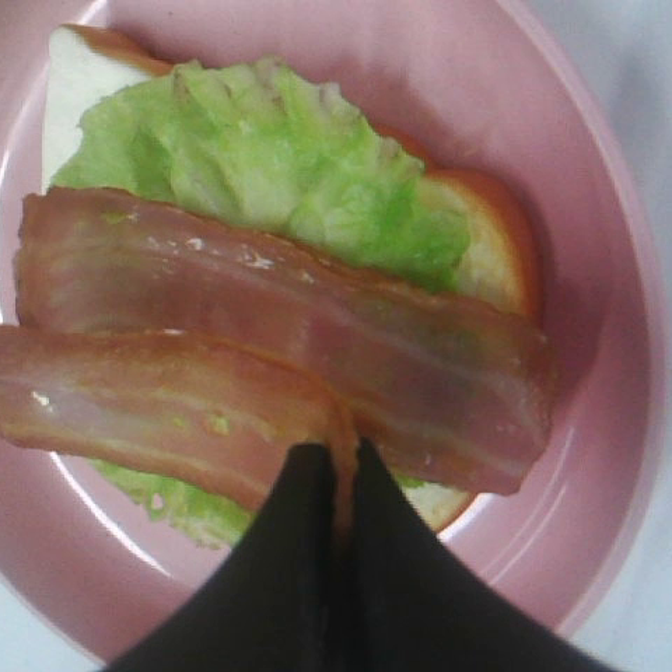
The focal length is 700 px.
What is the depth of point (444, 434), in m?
0.141
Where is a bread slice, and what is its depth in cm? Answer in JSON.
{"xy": [97, 62], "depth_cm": 15.9}
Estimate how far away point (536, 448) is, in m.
0.139
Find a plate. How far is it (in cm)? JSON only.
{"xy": [466, 76], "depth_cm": 14.2}
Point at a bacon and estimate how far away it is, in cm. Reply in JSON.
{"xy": [445, 378], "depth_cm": 13.8}
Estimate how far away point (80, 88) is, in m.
0.162
